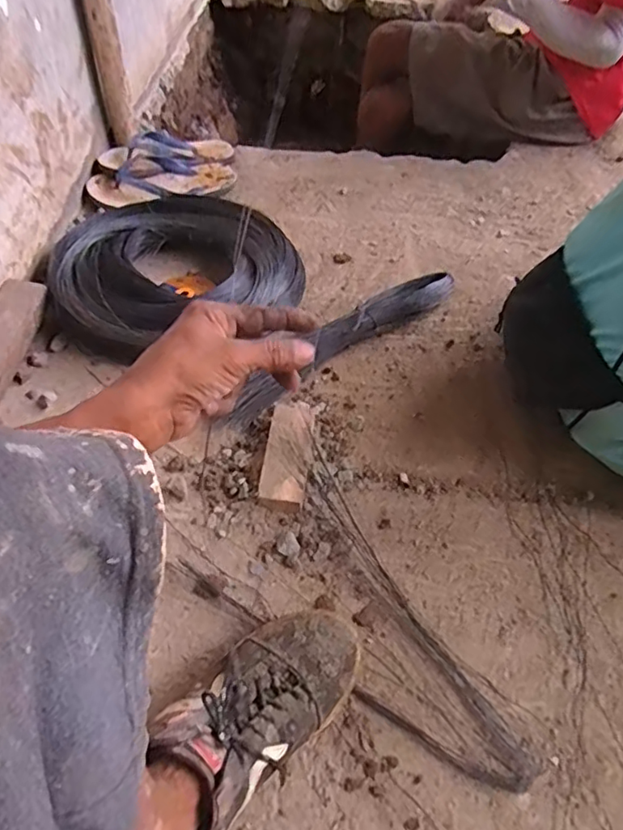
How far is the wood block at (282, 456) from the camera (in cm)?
73.3
